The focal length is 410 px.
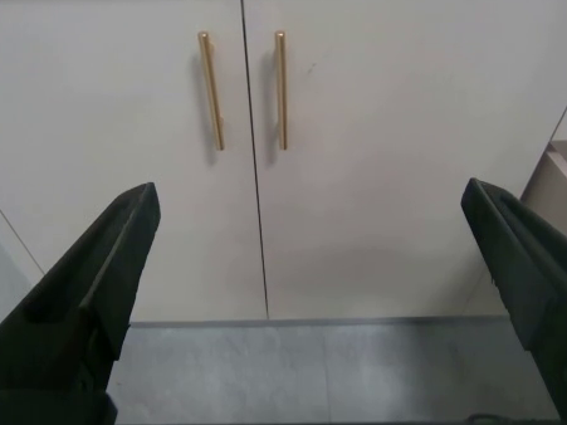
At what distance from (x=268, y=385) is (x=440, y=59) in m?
0.687

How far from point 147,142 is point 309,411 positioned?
1.986ft

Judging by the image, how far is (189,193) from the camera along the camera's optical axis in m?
0.605

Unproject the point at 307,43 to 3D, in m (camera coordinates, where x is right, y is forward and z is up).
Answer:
(0.026, 0.457, 0.187)

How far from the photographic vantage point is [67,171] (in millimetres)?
568

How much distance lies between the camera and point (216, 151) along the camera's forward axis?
0.554 meters

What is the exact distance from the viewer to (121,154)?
55.1 centimetres

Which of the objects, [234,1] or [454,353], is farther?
[454,353]

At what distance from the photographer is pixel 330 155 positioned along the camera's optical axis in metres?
0.567

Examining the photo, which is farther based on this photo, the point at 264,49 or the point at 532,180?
the point at 532,180

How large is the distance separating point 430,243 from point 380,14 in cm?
40.4

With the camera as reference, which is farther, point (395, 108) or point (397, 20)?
point (395, 108)

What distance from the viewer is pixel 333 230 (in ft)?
2.205

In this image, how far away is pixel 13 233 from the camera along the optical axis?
64.6 cm

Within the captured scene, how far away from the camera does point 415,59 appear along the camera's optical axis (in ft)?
1.559

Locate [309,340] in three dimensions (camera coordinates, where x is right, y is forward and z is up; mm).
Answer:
(58, 925, -287)

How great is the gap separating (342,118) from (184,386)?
641mm

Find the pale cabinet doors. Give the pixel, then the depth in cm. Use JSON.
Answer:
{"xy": [385, 170], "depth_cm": 58.9}
